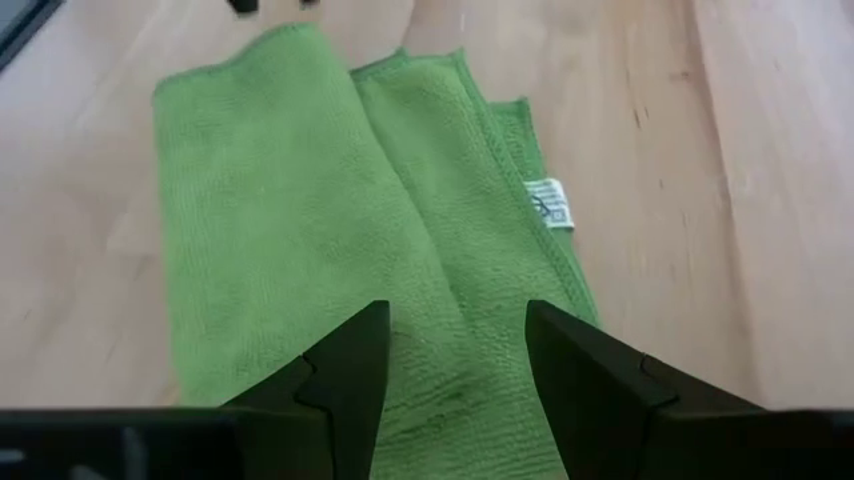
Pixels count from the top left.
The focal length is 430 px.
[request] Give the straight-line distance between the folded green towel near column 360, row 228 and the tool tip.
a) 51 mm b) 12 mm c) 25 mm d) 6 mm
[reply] a
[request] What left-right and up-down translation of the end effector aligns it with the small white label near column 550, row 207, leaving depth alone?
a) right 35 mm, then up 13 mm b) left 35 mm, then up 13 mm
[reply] a
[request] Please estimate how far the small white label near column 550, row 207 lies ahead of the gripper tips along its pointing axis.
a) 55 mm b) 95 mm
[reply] a
